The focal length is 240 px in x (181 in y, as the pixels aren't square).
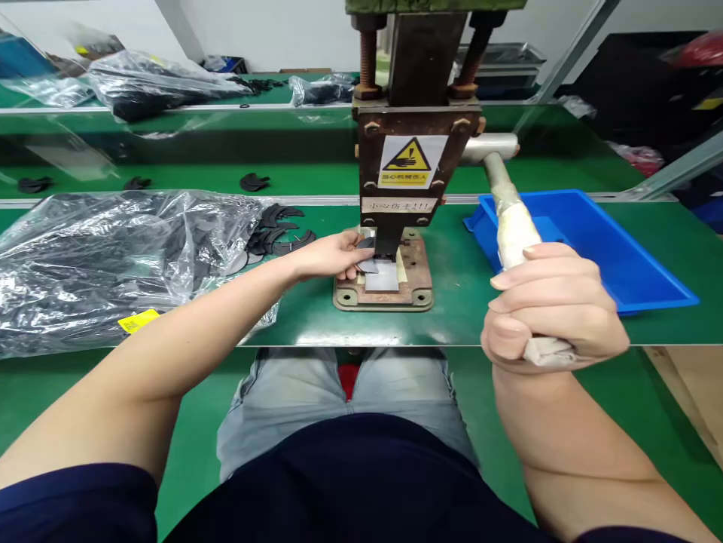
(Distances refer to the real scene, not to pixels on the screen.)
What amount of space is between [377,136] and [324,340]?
348 mm

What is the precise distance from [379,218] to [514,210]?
0.125 m

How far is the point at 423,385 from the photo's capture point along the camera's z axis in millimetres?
481

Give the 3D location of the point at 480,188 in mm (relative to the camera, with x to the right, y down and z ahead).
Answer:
(477, -446, 975)

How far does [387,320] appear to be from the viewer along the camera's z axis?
0.399 m

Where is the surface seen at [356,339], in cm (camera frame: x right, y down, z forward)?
(-0.9, 14.2, 37.9)

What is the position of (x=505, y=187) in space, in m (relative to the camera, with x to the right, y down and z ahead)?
(0.123, -0.096, 0.208)

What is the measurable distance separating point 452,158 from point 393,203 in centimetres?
7.0

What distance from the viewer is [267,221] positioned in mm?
519

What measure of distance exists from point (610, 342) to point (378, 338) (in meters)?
0.288

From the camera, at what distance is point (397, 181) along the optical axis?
0.206m

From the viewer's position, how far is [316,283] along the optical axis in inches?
17.32

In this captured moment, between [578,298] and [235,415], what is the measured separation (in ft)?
1.783

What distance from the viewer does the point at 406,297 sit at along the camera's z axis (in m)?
0.382

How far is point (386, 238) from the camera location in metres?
0.314

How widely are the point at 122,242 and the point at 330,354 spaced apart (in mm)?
531

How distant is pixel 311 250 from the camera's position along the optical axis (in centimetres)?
31.1

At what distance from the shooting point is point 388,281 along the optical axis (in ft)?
1.233
